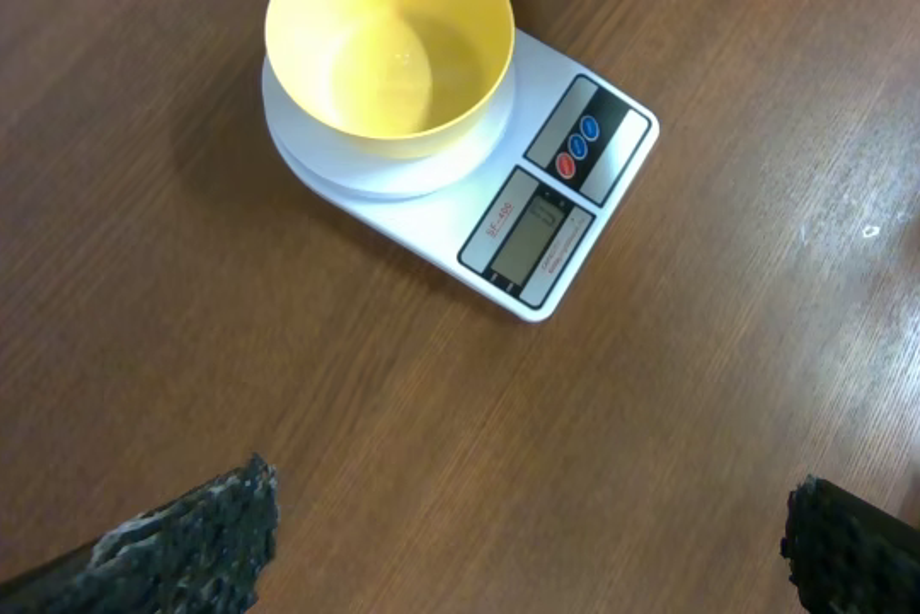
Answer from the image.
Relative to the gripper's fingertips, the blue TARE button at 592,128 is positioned one inch to the right, one inch up and eleven inches forward.
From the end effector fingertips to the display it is ten inches.
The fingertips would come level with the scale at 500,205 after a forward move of ten inches.
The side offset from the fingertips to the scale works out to one inch to the left.
